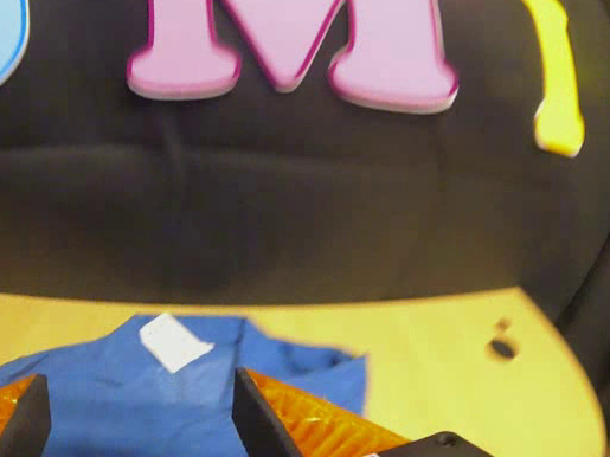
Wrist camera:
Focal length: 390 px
pixel (348, 211) observed depth: 476 millimetres
camera-nearest of pixel (289, 407) and pixel (319, 66): pixel (289, 407)
farther-by pixel (335, 302) vs pixel (147, 47): 247 millimetres
pixel (201, 55) depth (from camera): 337 millimetres
direct distance pixel (268, 166)–pixel (147, 47): 194 millimetres
pixel (268, 166) distance to camera: 419 millimetres
spatial distance pixel (335, 302) to pixel (348, 211): 170 millimetres
